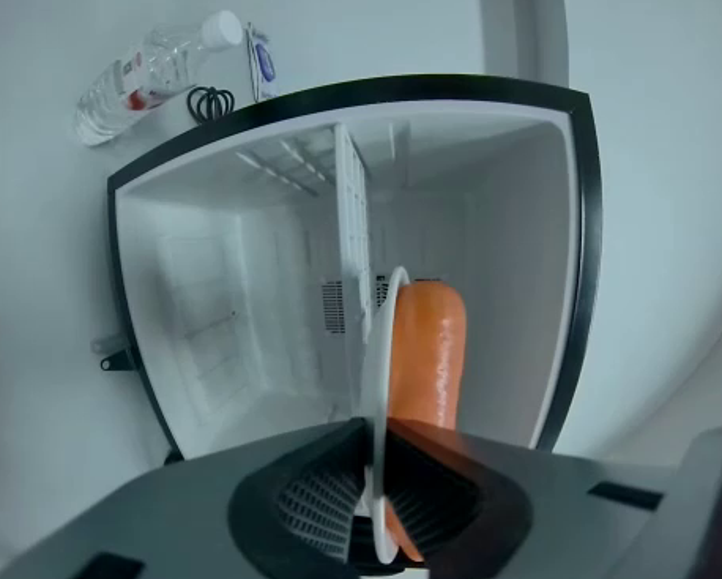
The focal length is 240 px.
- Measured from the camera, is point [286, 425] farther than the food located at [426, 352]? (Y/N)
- Y.
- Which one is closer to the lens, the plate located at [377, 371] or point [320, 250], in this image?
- The plate located at [377, 371], I think.
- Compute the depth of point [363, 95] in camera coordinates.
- Depth: 13.1 cm.
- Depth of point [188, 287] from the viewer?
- It's about 28.7 cm away.
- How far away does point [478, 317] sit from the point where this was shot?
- I'd say 29.7 cm.
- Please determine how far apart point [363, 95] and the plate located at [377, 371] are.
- Best guess: 16.6 cm.
